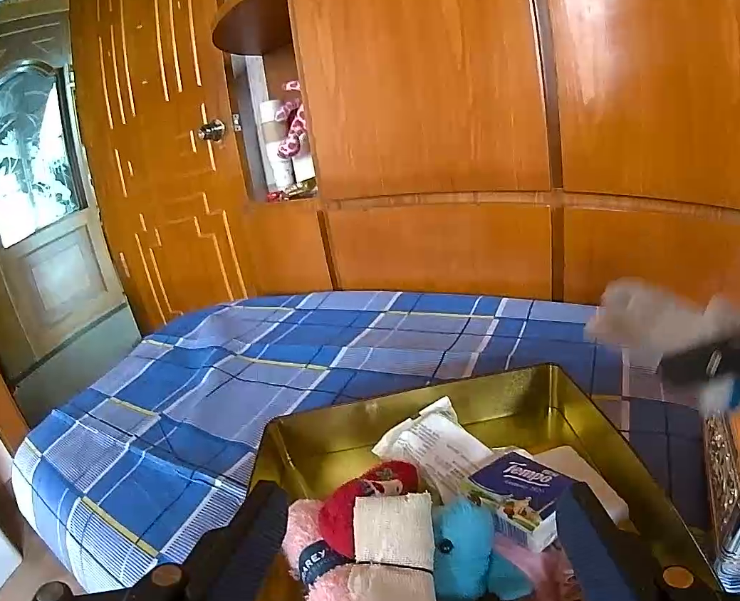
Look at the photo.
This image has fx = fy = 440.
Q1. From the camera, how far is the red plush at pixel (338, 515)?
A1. 25.6 centimeters

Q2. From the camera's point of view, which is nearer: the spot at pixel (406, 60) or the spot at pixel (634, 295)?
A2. the spot at pixel (634, 295)

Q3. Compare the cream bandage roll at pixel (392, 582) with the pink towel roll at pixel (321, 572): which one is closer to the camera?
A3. the cream bandage roll

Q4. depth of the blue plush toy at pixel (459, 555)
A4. 21.4 centimeters

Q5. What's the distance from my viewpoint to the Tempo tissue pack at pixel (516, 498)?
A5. 23.5 centimeters

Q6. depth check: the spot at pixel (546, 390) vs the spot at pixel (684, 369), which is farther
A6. the spot at pixel (546, 390)

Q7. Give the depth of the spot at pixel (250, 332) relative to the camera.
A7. 70.8 centimeters

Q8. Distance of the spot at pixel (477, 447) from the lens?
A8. 30.6 centimeters

